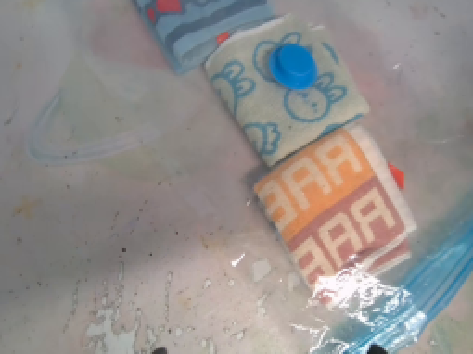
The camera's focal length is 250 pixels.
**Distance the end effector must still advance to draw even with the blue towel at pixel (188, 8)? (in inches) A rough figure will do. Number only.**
11

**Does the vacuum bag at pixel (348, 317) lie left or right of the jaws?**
right

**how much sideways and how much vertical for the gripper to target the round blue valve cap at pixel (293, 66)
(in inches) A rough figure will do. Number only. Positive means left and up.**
[-1, +4]

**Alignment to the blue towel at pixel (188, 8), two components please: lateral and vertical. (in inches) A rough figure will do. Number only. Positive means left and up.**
[+3, +6]

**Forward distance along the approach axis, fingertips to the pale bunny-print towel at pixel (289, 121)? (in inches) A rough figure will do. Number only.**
8

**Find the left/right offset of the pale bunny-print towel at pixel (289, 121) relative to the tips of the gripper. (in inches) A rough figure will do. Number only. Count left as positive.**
-1

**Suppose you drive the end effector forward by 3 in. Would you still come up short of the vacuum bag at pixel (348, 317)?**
Yes

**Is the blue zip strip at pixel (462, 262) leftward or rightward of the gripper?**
right

